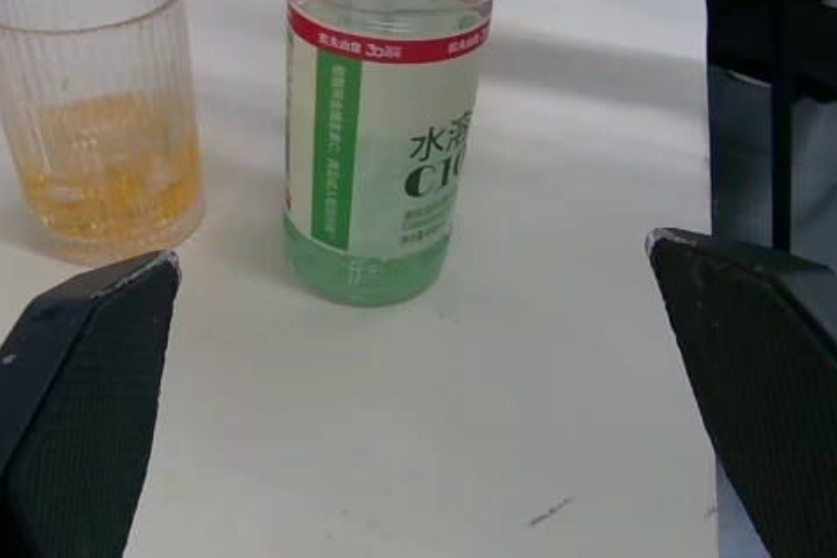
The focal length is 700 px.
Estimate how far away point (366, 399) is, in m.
0.22
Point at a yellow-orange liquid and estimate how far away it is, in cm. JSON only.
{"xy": [113, 173], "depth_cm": 23.8}
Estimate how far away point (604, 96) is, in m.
0.38
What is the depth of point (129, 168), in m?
0.24
